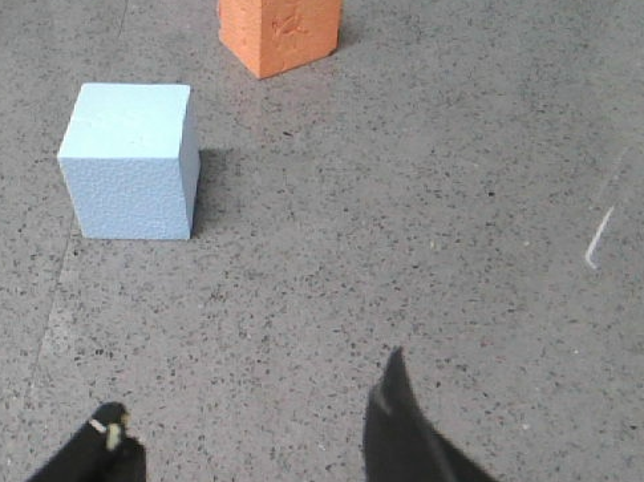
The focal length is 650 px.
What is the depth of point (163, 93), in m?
0.348
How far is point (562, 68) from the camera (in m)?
0.446
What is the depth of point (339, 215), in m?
0.366
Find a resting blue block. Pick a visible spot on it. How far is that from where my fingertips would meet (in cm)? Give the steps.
Where the fingertips would meet: pixel (252, 445), depth ≈ 11.7 cm
Resting blue block: pixel (129, 149), depth ≈ 31.9 cm
Ahead = object depth − fingertip depth = 31.9 − 11.7 = 20.2 cm
Right of the fingertips ≈ -5.5 cm
Down from the fingertips ≈ -8.9 cm
Distance = √(ahead² + right² + down²) = √(20.2² + (-5.5)² + (-8.9)²) = 22.7 cm
